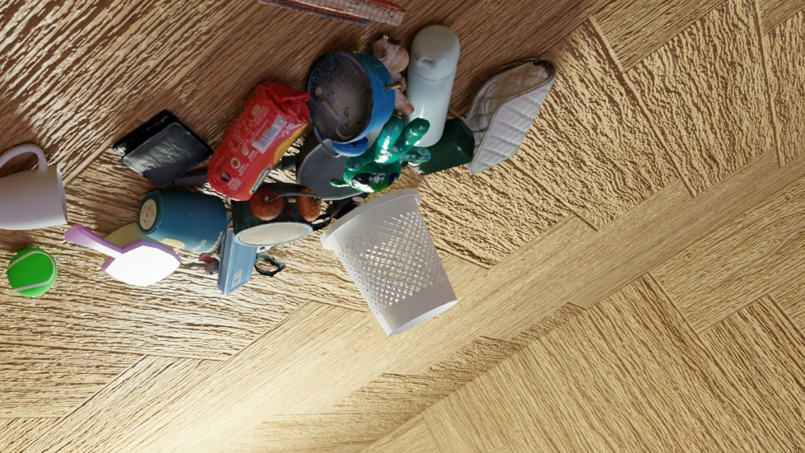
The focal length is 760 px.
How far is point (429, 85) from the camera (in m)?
1.036
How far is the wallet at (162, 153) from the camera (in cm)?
97.3
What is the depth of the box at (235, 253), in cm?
122.2
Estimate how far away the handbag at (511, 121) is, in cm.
121.8
